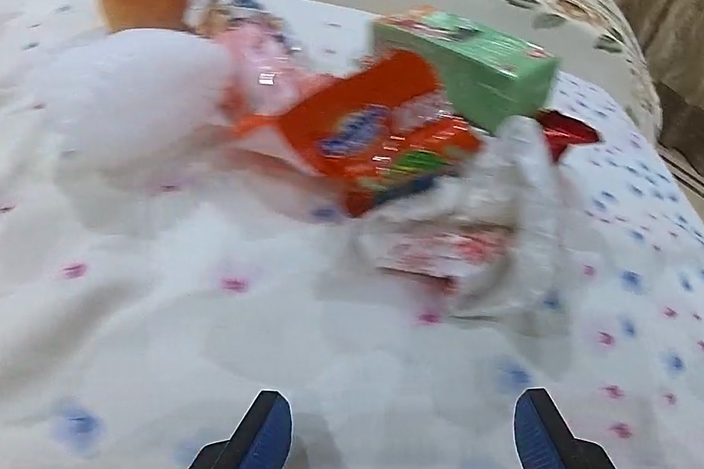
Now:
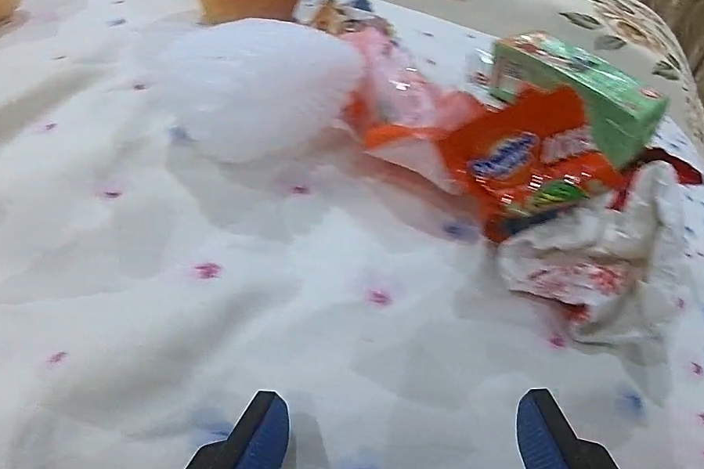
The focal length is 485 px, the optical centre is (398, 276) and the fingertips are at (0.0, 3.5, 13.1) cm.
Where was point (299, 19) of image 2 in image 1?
[188, 24]
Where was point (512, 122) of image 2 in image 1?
[355, 96]
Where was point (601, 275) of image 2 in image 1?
[467, 244]
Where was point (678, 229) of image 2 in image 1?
[553, 189]
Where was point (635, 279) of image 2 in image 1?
[506, 245]
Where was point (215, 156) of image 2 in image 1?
[96, 165]
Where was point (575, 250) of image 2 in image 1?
[438, 221]
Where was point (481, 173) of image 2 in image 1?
[331, 151]
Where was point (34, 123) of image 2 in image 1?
out of view
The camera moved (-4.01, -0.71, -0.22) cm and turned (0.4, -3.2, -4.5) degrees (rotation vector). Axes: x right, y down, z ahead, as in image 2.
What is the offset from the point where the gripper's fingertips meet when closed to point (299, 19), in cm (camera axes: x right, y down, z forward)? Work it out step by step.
Same point in image 1: (188, 24)
Lens distortion: too large to triangulate
Estimated depth ≈ 24.7 cm
Right of the camera ≈ -5.7 cm
Down from the camera ≈ -14.8 cm
Offset = (right, down, depth) - fingertips = (-5.7, -14.8, 24.7) - (0.0, 3.5, 13.1) = (-5.7, -18.3, 11.6) cm
Between the fingers? no
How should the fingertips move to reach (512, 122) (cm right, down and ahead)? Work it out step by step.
Same point in image 1: (355, 96)
Lens distortion: small
With the camera's turn undone = (355, 96) rotated by (-0.4, 3.2, 4.5) degrees = (396, 99)
Disparity in x = 396 - 512 = -116 px
Pixels from centre = 396 - 398 = -2 px
Depth = (focal length × move right - pixels from centre × move ahead) / disparity = (485 × (-4.01) - (-2) × (-0.22)) / (-116) = (-1944.85 - 0.44) / (-116) = -1945.29 / (-116) = 16.8 cm
Right of the camera ≈ 4.2 cm
Down from the camera ≈ -5.6 cm
Offset = (right, down, depth) - fingertips = (4.2, -5.6, 16.8) - (0.0, 3.5, 13.1) = (4.2, -9.1, 3.7) cm
Between the fingers? no
